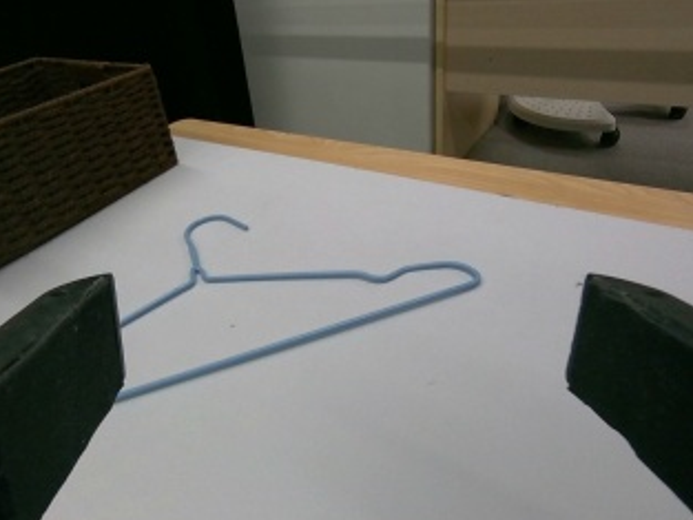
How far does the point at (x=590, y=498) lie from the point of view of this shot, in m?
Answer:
0.227 m
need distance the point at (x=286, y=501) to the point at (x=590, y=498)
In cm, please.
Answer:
14.0 cm
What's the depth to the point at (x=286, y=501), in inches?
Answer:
9.3 in
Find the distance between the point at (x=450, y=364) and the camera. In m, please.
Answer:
0.296 m
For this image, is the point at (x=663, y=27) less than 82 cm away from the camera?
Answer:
nope
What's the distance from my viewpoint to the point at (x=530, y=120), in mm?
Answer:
1779 mm
